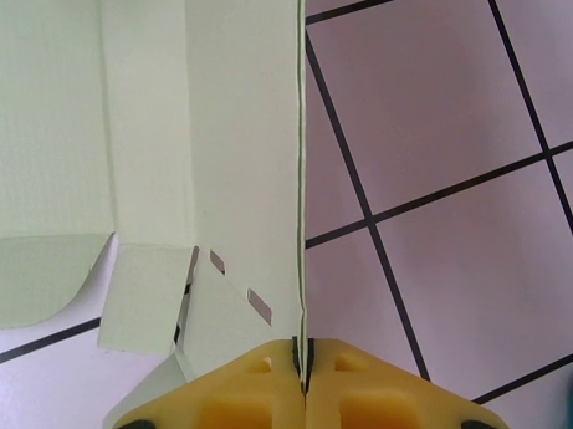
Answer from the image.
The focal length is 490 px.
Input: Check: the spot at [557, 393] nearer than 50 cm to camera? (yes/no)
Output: Yes.
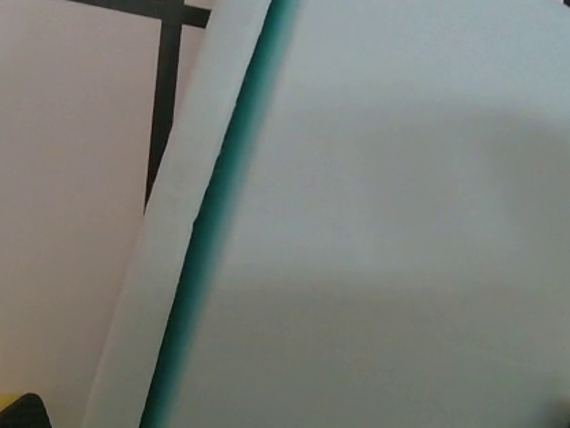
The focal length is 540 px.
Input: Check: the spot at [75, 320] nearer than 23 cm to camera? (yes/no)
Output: Yes.
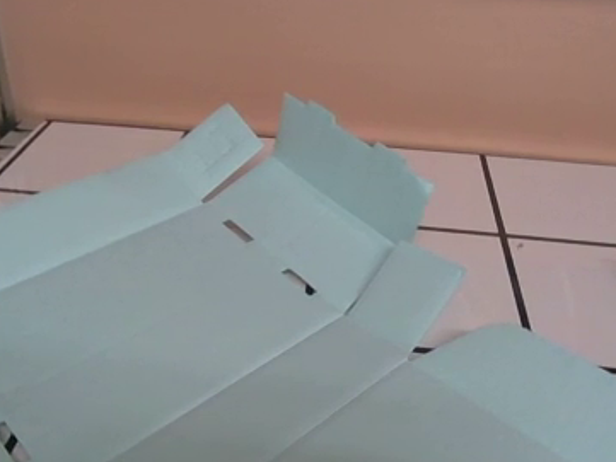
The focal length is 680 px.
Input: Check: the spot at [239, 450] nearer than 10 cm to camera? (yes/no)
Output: No.
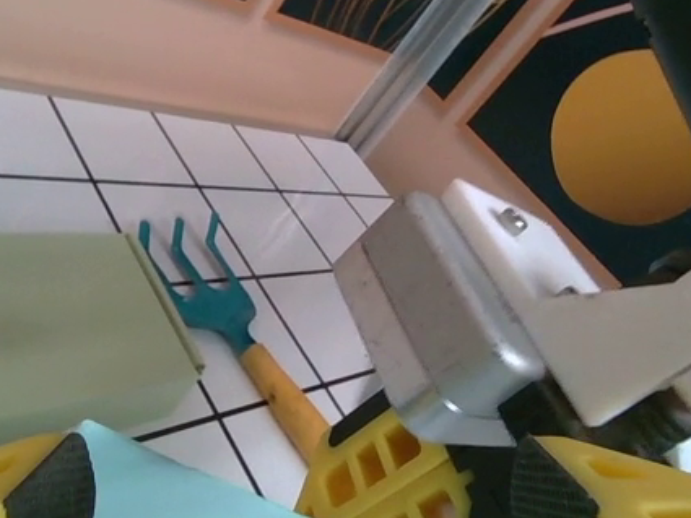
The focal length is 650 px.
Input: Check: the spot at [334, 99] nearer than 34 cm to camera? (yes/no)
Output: No.
